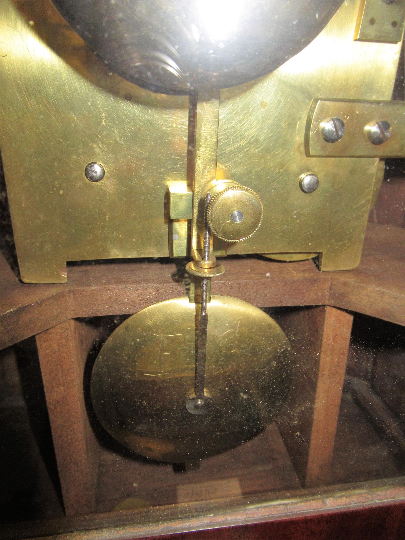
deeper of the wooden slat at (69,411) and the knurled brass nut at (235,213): wooden slat
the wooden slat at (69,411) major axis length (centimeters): 7.8
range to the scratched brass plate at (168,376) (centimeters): 19.8
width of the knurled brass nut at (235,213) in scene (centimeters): 1.8
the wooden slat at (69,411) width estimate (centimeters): 1.5
